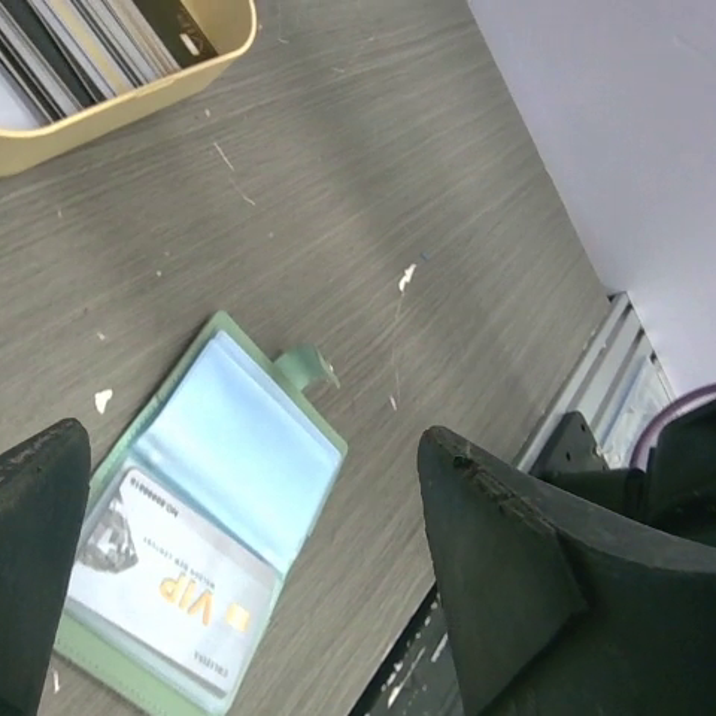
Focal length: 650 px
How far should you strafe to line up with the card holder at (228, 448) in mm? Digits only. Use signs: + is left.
+13

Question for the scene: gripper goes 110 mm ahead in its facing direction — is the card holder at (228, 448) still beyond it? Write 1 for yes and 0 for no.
0

